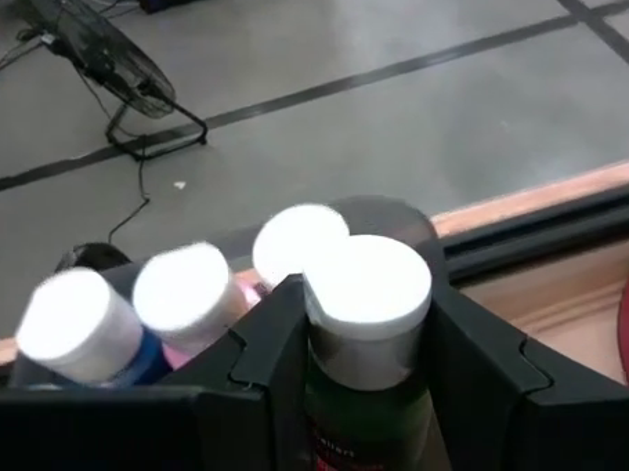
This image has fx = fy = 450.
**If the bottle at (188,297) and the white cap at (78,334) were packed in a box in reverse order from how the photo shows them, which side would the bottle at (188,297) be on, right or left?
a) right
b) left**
b

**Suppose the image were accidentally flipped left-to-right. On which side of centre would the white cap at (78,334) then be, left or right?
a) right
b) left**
a

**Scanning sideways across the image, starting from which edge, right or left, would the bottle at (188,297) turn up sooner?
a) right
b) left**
b

